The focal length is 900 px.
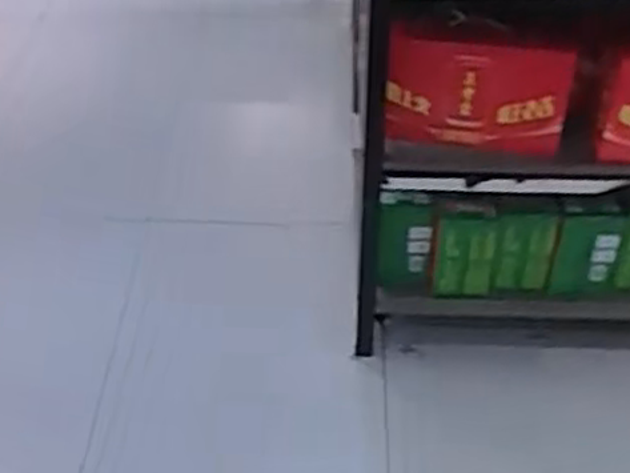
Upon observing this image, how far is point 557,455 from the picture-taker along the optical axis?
171.3 cm

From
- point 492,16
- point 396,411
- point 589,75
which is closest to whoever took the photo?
point 492,16

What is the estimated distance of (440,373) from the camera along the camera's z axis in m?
1.84

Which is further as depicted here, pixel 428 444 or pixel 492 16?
pixel 428 444

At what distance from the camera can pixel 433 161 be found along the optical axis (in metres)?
1.60

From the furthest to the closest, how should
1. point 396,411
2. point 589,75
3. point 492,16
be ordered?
point 396,411 → point 589,75 → point 492,16

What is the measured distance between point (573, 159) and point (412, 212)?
302 millimetres

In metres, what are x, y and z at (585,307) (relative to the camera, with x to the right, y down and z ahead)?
(0.529, 0.141, 1.824)

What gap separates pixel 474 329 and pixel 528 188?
1.178ft

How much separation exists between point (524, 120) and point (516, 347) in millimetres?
521

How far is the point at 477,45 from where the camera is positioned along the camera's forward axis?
149.4 centimetres

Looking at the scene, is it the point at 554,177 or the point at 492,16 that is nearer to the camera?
the point at 492,16

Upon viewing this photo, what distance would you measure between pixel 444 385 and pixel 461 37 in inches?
27.78

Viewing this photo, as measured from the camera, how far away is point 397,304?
6.027 feet

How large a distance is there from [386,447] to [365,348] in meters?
0.21

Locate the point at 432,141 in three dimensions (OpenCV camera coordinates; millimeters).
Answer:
(207, -168, 1637)

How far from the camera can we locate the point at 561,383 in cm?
180.9

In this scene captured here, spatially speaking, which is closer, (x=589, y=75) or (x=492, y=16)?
(x=492, y=16)

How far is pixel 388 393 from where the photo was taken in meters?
1.85

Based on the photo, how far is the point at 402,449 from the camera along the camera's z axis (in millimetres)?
1768

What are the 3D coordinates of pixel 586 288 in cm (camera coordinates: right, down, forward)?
(52.8, 10.3, 181.1)

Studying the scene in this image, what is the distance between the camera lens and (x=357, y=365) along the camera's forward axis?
6.438 ft

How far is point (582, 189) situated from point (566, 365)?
396 mm
